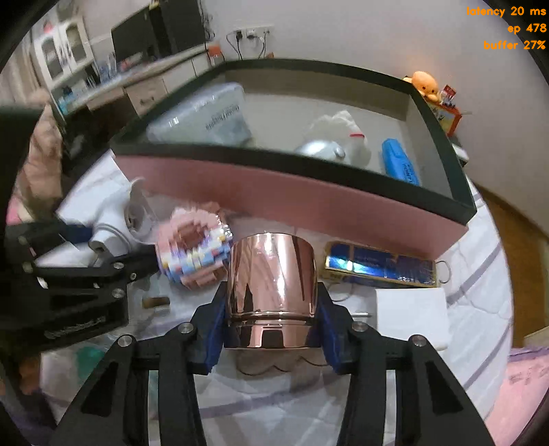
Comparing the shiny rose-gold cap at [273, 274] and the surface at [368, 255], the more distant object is the surface at [368, 255].
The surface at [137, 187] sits 0.12 m from the camera.
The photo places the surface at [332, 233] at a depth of 0.13 m.
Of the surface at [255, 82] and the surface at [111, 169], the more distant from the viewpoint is the surface at [255, 82].
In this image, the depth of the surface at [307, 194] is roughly 0.11 m.
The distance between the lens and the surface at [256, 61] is 0.23 m.
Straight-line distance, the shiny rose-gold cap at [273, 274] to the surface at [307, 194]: 0.05 m.
